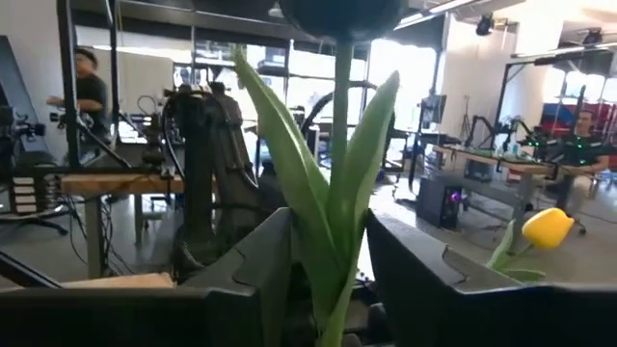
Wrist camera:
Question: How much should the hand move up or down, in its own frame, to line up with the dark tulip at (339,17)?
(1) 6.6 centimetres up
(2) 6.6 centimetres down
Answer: (1)

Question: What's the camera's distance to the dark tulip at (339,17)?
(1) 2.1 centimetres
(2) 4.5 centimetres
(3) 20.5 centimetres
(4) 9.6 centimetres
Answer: (4)

